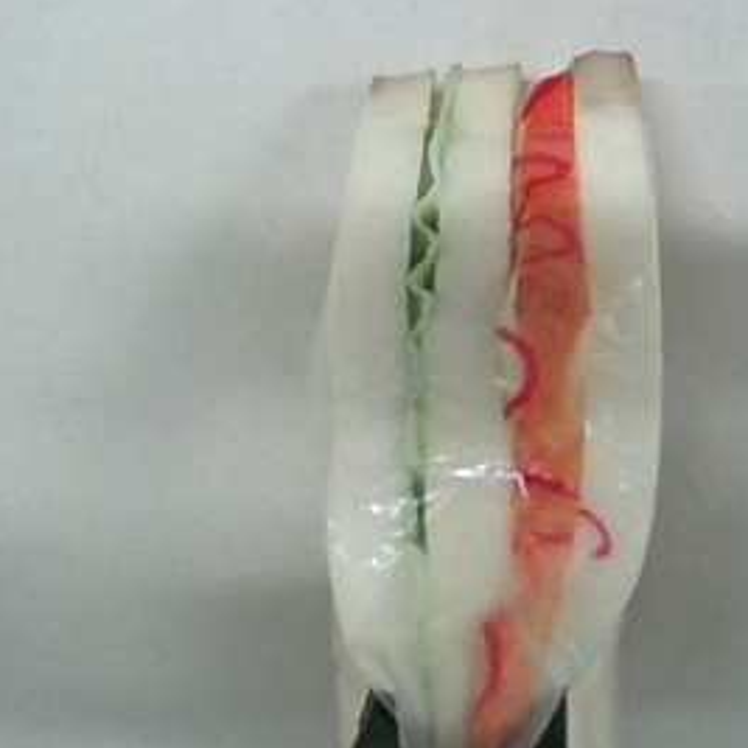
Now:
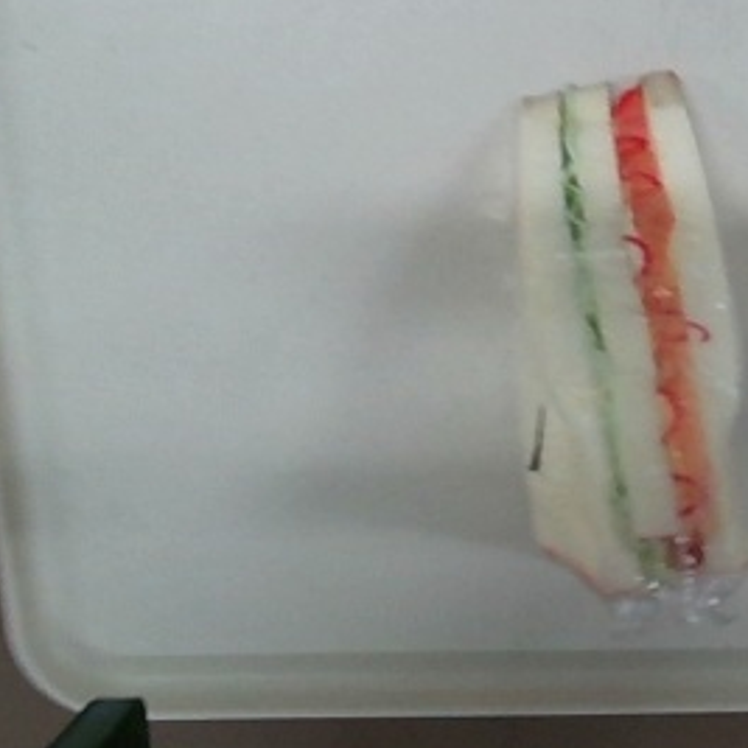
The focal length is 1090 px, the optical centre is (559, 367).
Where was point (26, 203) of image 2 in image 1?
out of view
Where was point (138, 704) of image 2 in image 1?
on the gripper
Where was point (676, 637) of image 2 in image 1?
out of view
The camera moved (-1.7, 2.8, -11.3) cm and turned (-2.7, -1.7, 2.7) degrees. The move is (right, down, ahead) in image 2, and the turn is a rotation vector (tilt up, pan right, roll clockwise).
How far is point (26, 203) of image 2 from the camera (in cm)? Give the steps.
Match in image 1: out of view, so can't triangulate
Depth by eye ≈ 31.8 cm
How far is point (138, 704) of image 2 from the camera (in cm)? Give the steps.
Match in image 1: it moves with the camera, so can't triangulate
Depth by eye ≈ 15.0 cm
